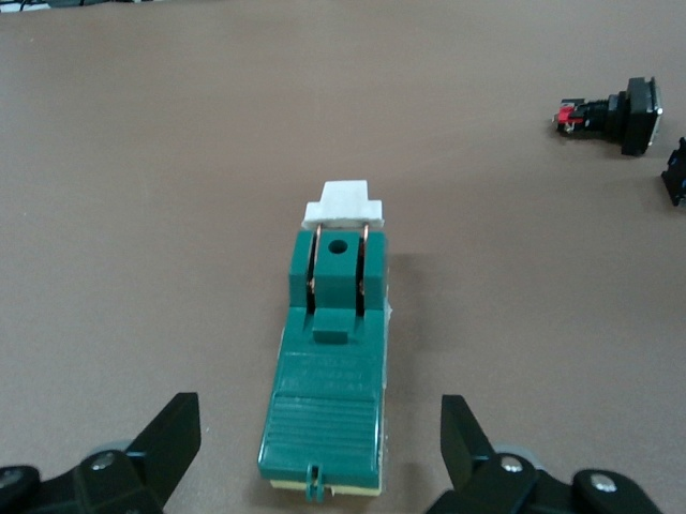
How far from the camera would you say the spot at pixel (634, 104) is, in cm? 27.8cm
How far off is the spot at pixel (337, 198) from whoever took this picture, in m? 0.210m
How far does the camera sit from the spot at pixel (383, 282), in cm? 18.1cm
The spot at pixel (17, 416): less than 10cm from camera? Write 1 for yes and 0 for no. 0
